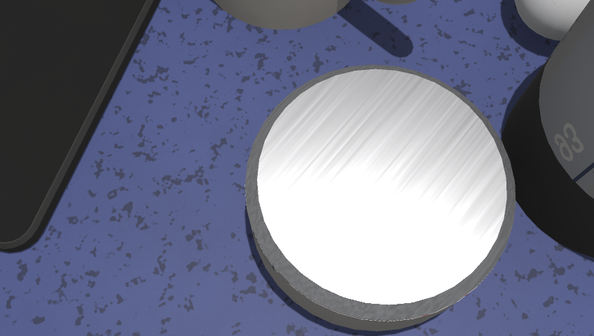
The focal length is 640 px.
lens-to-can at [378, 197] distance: 19.7 centimeters
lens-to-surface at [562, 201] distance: 20.6 centimeters
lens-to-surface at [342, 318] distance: 19.7 centimeters
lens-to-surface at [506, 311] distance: 22.0 centimeters
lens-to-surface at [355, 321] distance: 19.6 centimeters
